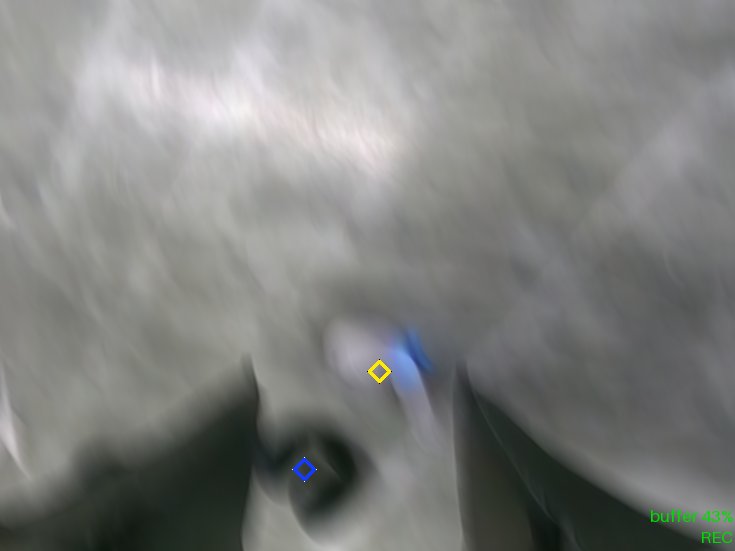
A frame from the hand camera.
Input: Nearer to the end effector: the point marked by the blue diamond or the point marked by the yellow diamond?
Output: the point marked by the yellow diamond
